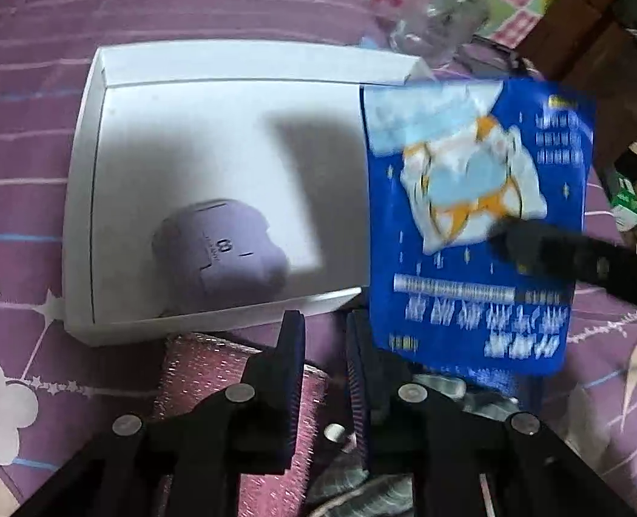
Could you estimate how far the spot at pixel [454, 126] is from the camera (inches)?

5.2 in

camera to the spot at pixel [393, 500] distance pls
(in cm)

13.1 cm

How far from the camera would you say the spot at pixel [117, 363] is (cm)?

16.7 cm

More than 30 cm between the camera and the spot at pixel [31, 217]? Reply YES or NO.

NO

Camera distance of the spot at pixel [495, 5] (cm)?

37.9 cm

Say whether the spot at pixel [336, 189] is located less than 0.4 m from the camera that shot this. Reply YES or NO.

YES

